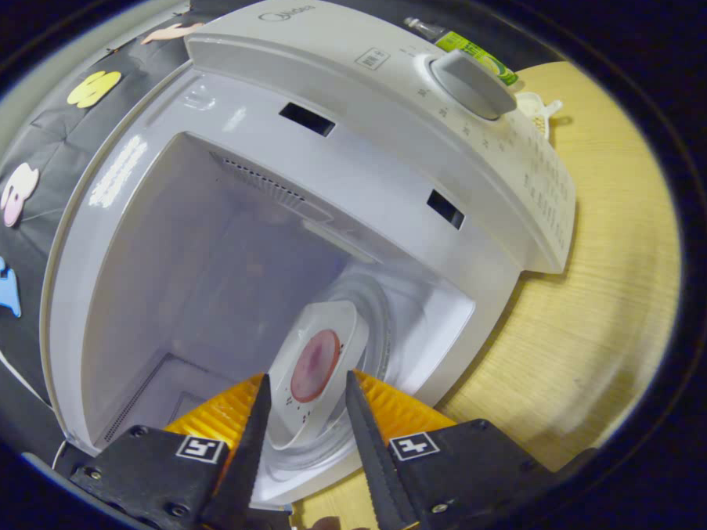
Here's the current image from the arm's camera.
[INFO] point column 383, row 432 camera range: 3.1 in
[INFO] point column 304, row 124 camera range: 3.6 in
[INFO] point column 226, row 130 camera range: 3.2 in
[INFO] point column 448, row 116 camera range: 3.0 in
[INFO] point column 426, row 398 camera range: 5.5 in
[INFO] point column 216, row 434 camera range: 2.4 in
